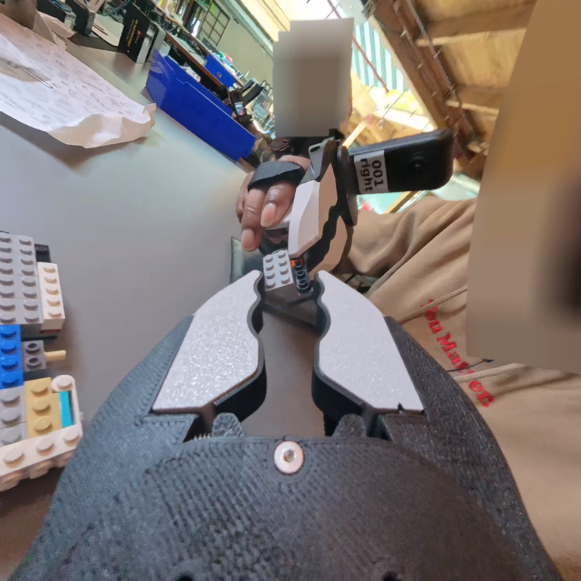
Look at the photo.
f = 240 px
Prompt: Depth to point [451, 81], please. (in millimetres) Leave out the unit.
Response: 4553

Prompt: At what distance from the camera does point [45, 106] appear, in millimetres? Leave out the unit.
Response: 264

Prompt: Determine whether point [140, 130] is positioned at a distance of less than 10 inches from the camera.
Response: Nope

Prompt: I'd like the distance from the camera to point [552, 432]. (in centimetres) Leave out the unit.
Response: 19.0

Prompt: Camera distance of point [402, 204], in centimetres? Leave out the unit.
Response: 439.8

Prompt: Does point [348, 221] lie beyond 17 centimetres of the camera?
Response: Yep

